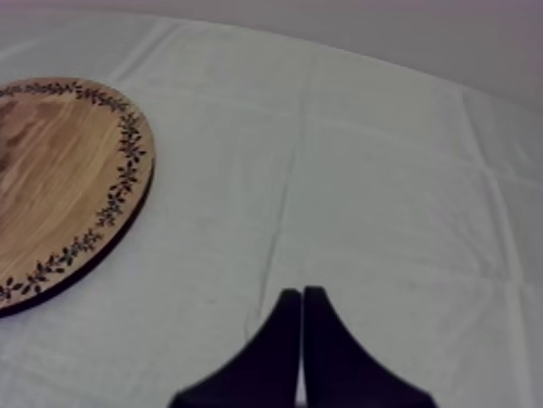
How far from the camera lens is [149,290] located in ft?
0.945

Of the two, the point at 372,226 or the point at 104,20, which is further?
the point at 104,20

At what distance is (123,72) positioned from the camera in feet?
1.573

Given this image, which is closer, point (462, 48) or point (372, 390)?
point (372, 390)

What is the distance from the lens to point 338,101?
1.630 feet

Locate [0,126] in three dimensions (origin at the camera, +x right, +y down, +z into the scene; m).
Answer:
(-0.291, -0.081, 0.377)

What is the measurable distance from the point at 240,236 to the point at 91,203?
4.98 inches

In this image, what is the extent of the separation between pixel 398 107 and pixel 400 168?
0.411 ft

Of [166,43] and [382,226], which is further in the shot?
[166,43]

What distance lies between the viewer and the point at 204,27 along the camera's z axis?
1.928 ft

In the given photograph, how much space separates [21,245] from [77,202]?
0.061 meters

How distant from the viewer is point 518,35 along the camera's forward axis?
1.700 ft

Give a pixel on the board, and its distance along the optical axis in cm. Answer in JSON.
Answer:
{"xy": [18, 207], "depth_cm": 31.3}

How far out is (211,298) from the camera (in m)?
0.291

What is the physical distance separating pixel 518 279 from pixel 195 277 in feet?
0.952

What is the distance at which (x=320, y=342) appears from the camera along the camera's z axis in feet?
0.279

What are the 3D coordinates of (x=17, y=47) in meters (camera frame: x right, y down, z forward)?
(-0.368, -0.220, 0.494)

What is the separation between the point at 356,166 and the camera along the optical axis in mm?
416
